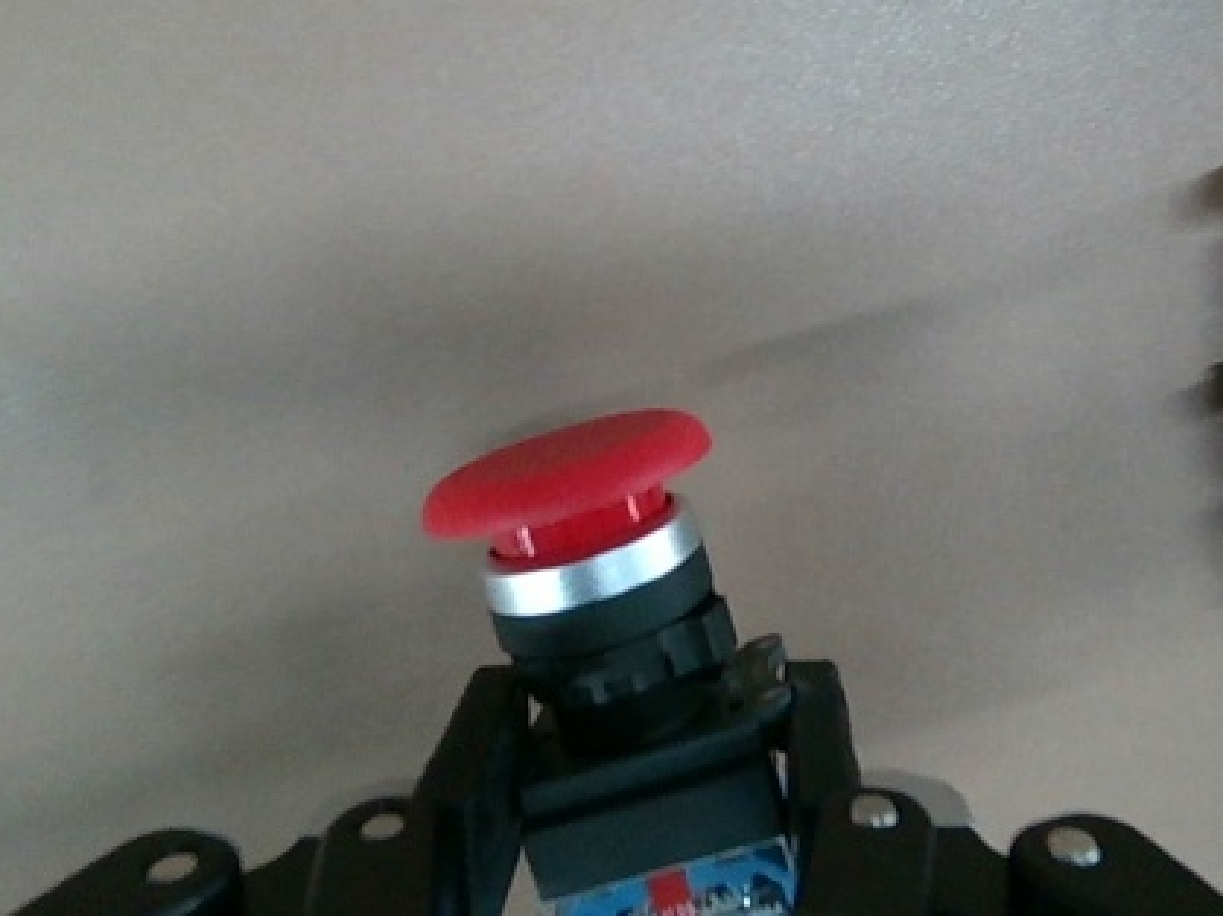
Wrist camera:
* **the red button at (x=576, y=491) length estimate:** 4 cm
